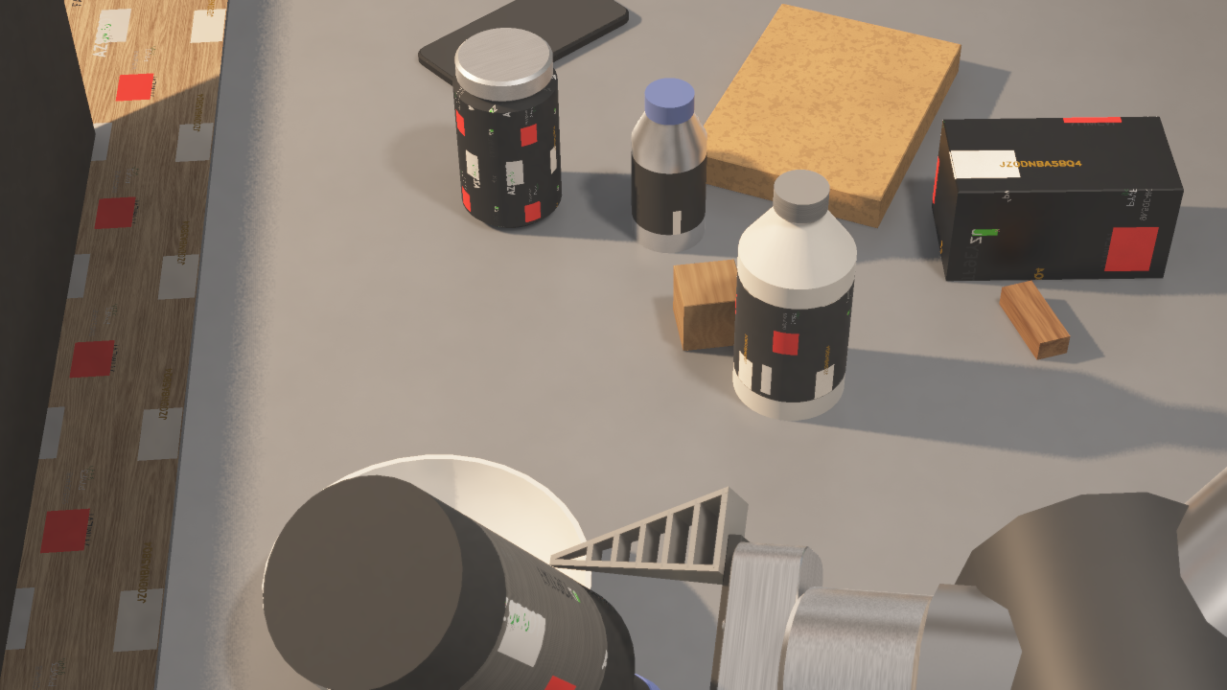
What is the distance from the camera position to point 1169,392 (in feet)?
3.879

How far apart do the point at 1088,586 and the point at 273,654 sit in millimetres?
481

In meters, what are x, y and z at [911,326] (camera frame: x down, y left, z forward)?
(-0.011, -0.180, 1.225)

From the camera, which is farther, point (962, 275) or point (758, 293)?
point (962, 275)

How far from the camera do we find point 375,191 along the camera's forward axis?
132.4cm

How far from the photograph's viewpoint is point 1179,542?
2.430 feet

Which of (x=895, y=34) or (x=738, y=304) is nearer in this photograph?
(x=738, y=304)

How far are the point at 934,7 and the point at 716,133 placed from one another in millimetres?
243

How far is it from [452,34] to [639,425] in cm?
40.0

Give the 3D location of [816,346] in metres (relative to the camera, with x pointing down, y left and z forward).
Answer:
(0.001, -0.113, 1.130)

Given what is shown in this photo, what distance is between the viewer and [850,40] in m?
1.398

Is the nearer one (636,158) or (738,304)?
(738,304)

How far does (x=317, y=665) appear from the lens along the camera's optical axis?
2.280ft

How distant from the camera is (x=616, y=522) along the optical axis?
1114 mm

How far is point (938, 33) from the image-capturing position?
4.740 ft

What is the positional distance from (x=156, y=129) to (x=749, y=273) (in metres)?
1.399

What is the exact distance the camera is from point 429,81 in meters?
1.409
